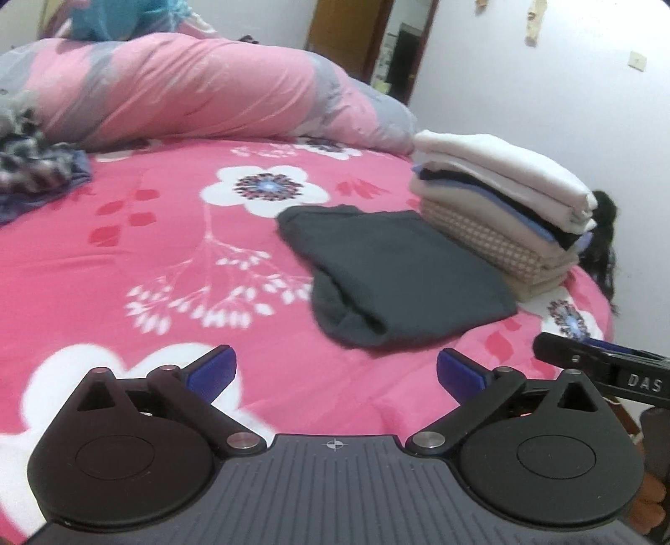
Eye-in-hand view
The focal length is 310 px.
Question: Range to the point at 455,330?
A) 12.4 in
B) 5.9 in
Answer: A

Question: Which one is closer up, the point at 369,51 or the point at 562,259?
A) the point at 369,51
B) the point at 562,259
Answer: B

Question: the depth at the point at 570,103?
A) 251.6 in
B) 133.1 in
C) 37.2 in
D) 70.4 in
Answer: C

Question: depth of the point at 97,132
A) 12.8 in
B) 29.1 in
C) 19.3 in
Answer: C

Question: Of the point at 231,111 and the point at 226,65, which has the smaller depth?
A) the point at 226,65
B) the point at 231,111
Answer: A

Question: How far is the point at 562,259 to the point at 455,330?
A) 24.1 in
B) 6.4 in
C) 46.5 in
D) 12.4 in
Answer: D

